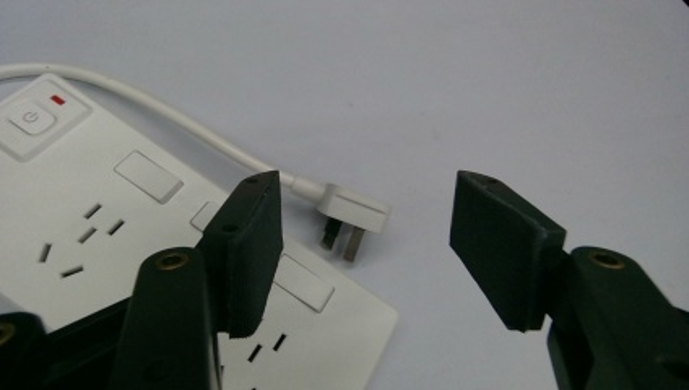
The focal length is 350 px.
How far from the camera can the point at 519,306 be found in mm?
80

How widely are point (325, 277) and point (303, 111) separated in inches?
4.47

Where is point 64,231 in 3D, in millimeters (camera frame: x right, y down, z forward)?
(-120, 15, 149)

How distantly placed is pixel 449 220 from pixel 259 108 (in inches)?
5.50

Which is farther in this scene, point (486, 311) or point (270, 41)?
point (270, 41)

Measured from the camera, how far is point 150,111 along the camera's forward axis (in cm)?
20.4

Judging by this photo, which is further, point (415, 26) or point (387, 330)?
point (415, 26)

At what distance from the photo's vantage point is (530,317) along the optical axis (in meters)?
0.078

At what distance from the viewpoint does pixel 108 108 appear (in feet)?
0.652

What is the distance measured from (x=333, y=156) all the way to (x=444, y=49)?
5.63 inches

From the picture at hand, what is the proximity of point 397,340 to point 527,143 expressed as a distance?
17.9cm

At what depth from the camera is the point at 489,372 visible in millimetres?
193

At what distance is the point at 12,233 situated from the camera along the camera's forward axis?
14.5cm

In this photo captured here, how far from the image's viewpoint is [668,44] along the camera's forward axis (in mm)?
376

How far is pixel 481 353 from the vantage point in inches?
7.72

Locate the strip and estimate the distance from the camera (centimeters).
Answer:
[98,220], 15.4 centimeters

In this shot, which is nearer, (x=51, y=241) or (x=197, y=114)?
(x=51, y=241)

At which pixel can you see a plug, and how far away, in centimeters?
[353, 213], 17.6 centimeters

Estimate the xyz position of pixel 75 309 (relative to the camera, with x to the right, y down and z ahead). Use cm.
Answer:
(-10.8, 4.6, 14.0)
